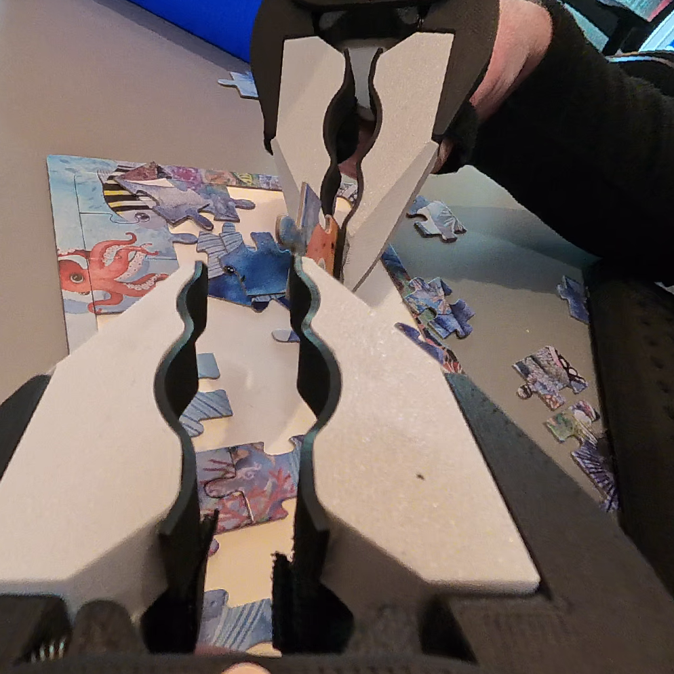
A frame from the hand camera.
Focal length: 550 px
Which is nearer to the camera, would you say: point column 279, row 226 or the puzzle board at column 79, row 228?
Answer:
puzzle board at column 79, row 228
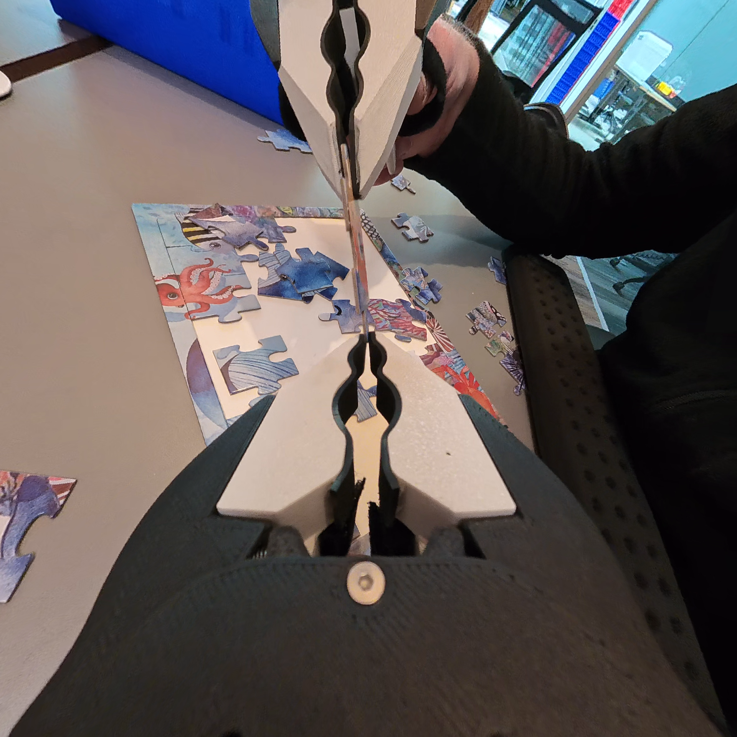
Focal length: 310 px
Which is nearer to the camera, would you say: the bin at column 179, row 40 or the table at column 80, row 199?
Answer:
table
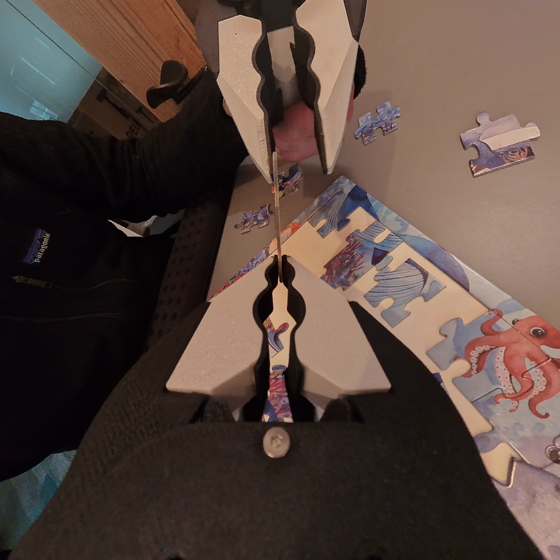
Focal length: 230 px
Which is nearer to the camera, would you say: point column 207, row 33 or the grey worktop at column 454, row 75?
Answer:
point column 207, row 33
